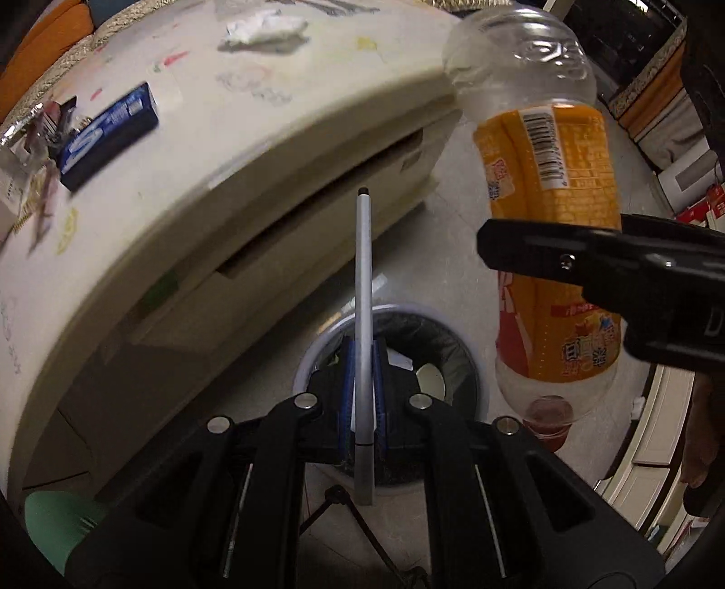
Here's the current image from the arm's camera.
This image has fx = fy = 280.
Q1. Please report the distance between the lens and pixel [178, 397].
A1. 39.2 centimetres.

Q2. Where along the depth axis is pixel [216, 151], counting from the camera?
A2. 13.4 centimetres.

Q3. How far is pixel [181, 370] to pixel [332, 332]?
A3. 30.5 centimetres.

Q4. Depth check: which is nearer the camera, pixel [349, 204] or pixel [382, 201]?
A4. Pixel [349, 204].

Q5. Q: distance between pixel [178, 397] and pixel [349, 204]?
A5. 44.4 centimetres.

